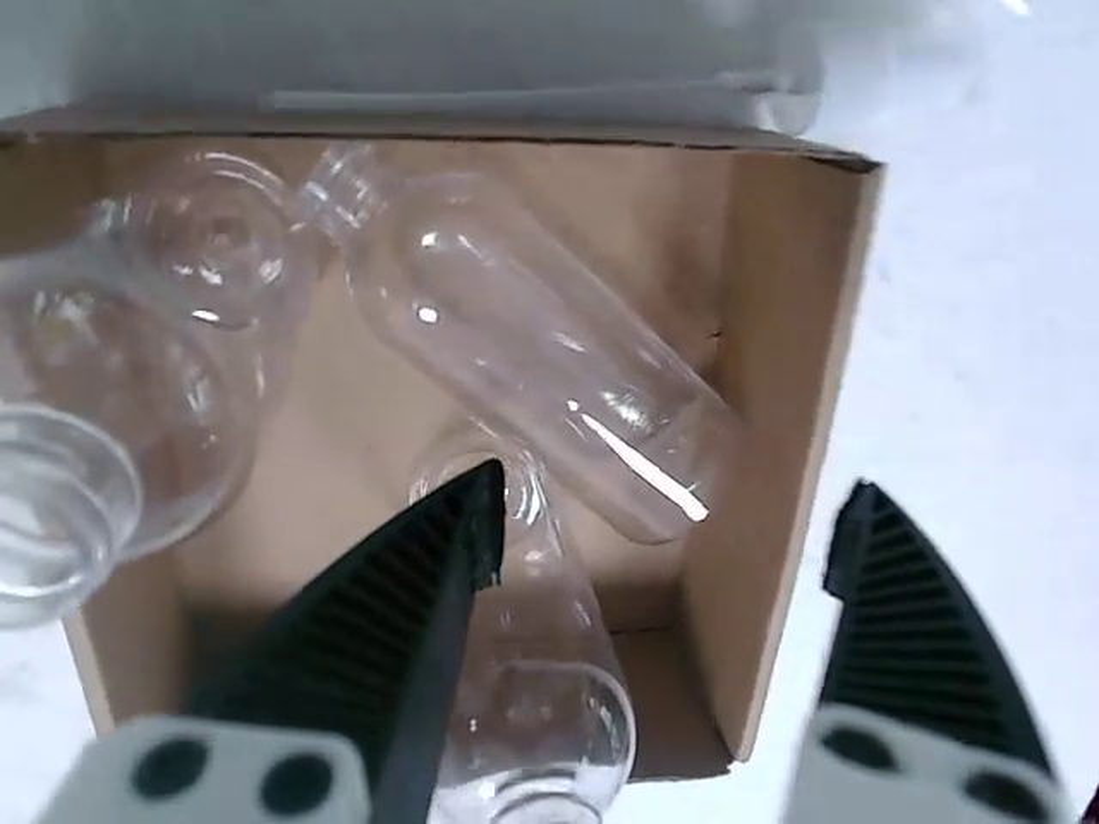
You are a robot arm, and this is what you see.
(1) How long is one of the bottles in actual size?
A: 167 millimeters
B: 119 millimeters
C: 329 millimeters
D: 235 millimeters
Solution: B
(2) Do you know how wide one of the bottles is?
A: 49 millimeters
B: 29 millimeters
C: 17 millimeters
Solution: A
